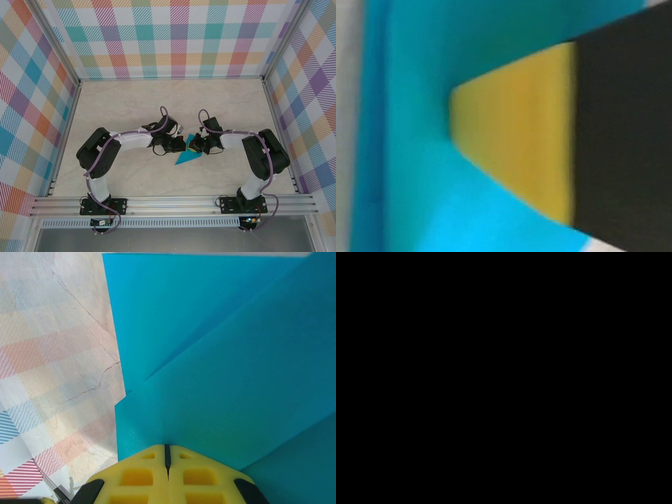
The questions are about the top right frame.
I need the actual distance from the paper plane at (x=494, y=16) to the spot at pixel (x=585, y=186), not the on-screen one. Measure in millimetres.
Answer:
57
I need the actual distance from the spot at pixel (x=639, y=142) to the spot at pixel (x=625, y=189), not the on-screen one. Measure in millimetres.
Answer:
8
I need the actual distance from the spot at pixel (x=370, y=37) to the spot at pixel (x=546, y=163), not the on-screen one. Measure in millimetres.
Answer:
46
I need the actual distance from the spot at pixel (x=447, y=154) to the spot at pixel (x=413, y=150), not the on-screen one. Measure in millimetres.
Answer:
10
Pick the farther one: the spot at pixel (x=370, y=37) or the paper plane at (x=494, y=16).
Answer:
paper plane at (x=494, y=16)
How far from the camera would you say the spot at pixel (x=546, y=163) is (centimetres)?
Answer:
8.6
